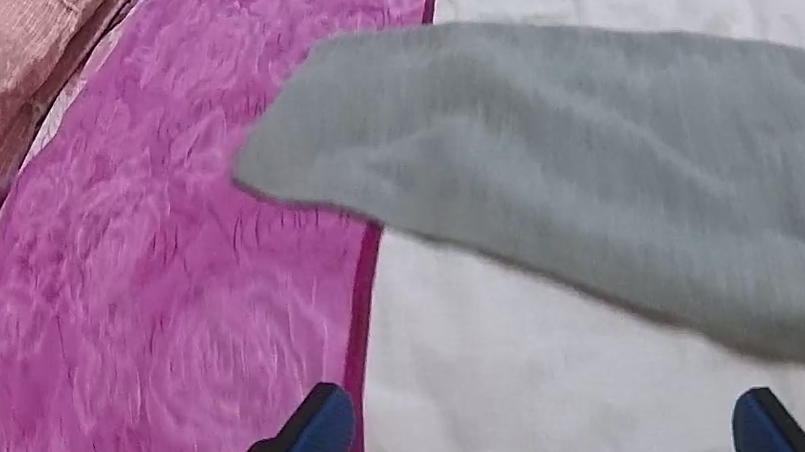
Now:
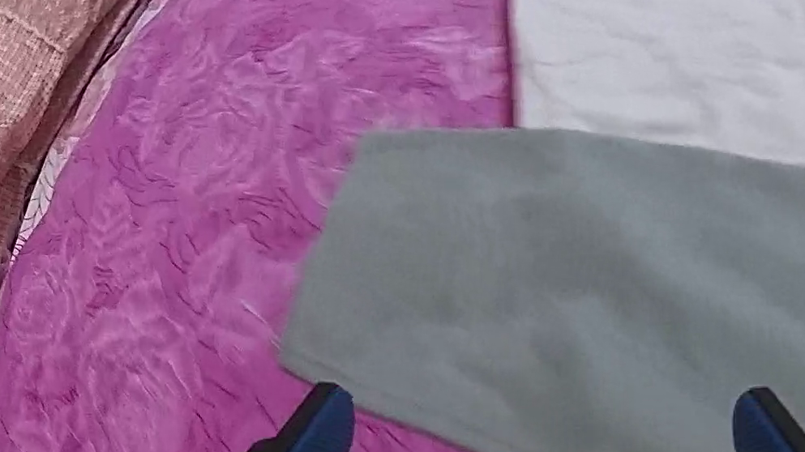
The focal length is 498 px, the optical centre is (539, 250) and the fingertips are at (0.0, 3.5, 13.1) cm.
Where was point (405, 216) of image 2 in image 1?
[338, 82]
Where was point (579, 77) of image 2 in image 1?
out of view
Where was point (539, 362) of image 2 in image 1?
[429, 158]
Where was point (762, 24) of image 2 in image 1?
out of view
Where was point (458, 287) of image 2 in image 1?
[372, 122]
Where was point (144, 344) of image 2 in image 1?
[129, 195]
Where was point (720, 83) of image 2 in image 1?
out of view
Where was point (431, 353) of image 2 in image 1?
[347, 163]
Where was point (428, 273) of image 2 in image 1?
[351, 115]
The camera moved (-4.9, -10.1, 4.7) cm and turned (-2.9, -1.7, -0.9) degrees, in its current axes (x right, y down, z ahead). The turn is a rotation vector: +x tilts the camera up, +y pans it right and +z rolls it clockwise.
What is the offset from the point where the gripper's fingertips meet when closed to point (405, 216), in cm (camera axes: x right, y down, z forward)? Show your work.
In image 1: (338, 82)
Lens distortion: too large to triangulate
Depth by eye: about 22.1 cm
Right of the camera: about -6.1 cm
Down from the camera: about -1.6 cm
From the fingertips = (right, down, depth) - fingertips = (-6.1, -1.6, 22.1) - (0.0, 3.5, 13.1) = (-6.1, -5.1, 9.0) cm
Between the fingers? no
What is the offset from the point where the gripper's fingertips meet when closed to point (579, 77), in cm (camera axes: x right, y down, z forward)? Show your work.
In image 1: out of view, so can't triangulate
Depth by eye: about 25.5 cm
Right of the camera: about 2.2 cm
Down from the camera: about -9.3 cm
From the fingertips = (right, down, depth) - fingertips = (2.2, -9.3, 25.5) - (0.0, 3.5, 13.1) = (2.2, -12.8, 12.4) cm
Between the fingers? no
